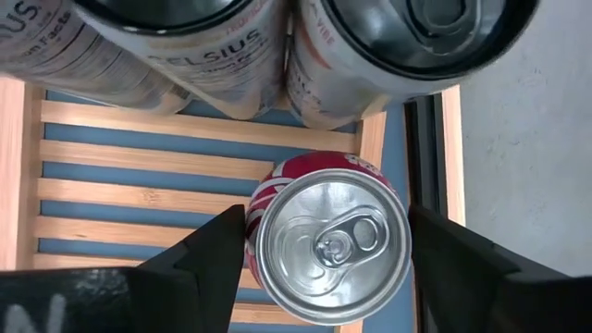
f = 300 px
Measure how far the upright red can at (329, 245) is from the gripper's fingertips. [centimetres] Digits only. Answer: 1.4
